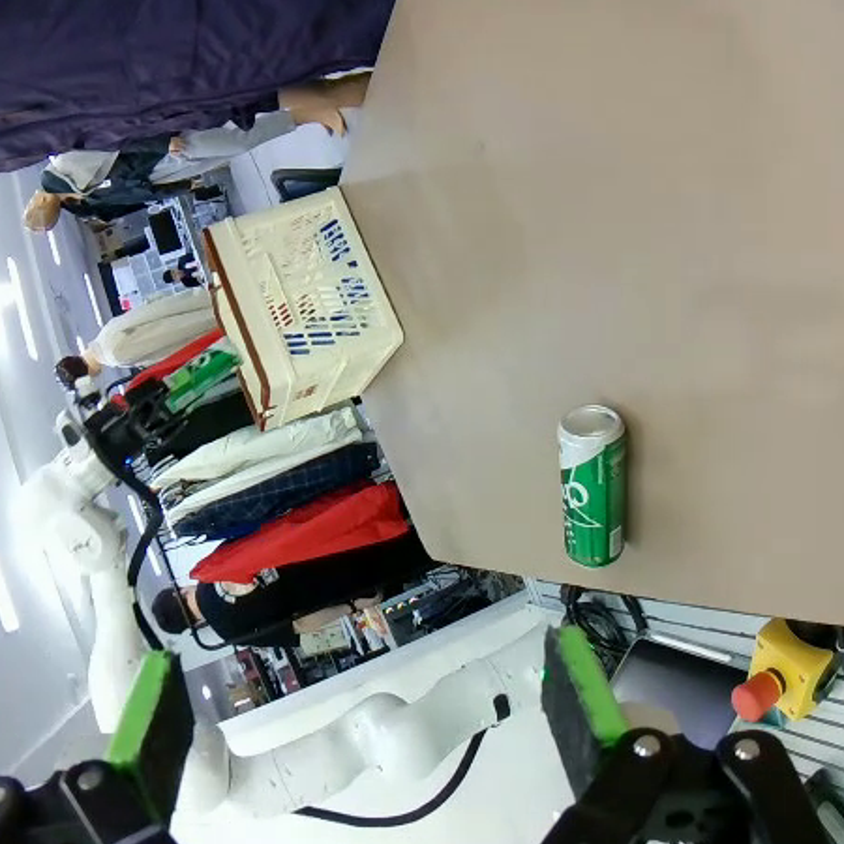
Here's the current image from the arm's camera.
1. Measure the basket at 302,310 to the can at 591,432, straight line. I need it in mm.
~485 millimeters
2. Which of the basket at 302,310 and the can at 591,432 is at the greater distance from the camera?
The basket
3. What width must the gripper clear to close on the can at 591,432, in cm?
~5.1 centimeters
